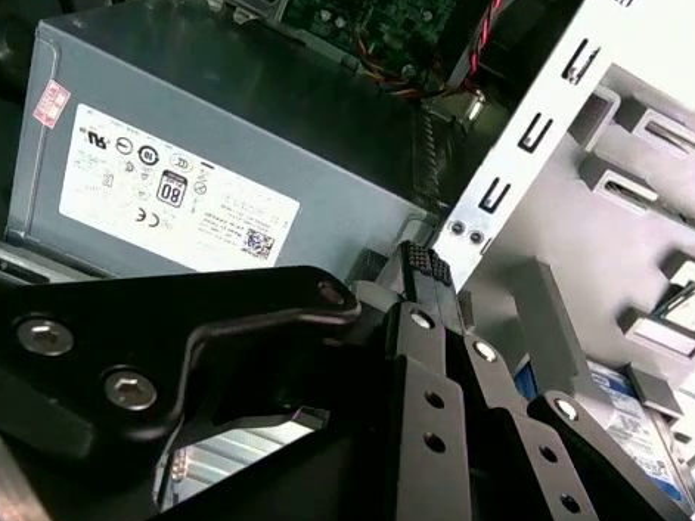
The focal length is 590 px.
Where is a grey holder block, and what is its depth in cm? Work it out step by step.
Pixel: (610, 182)
Endpoints: (581, 166), (653, 203)
Apparent span = sqrt((653 - 581)^2 + (203 - 166)^2) = 81 px
Actual span ≈ 4.7 cm
Distance = focal length * actual span / apparent span = 590 * 4.7 / 81 = 34.2 cm
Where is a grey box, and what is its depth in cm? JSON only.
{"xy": [235, 96], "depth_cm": 20.1}
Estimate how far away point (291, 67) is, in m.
0.261
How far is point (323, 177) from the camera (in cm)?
19.8
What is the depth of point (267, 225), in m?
0.208
